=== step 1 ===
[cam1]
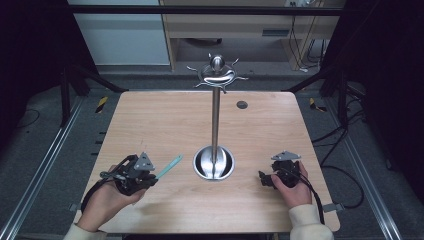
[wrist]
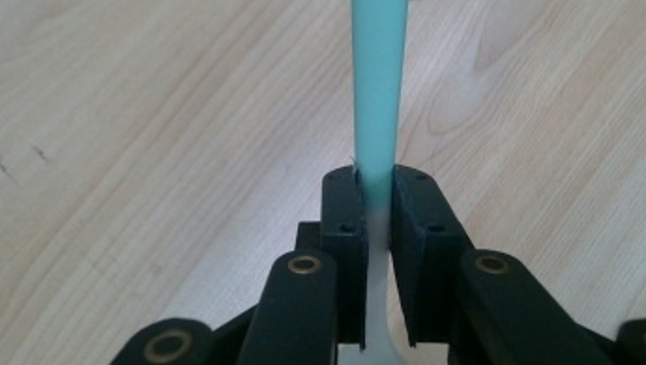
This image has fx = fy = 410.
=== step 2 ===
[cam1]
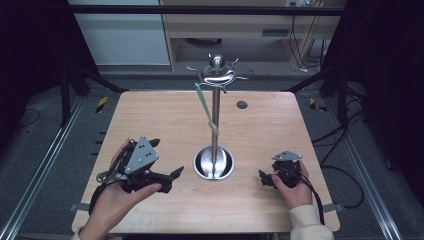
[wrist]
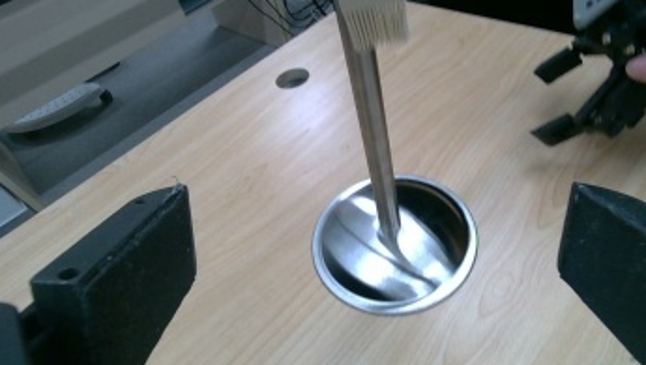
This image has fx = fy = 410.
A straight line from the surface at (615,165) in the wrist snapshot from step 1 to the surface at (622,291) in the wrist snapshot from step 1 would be 2.3 in long.
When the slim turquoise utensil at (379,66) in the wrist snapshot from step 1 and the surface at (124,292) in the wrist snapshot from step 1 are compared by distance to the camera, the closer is the slim turquoise utensil at (379,66) in the wrist snapshot from step 1.
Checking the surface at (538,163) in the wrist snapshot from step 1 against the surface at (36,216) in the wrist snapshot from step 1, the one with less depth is the surface at (538,163) in the wrist snapshot from step 1.
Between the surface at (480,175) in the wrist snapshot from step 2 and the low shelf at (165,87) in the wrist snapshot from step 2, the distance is 72.2 in.
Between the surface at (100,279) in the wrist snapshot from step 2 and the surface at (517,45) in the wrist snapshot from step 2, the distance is 22.8 in.
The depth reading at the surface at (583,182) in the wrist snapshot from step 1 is 7.6 in.
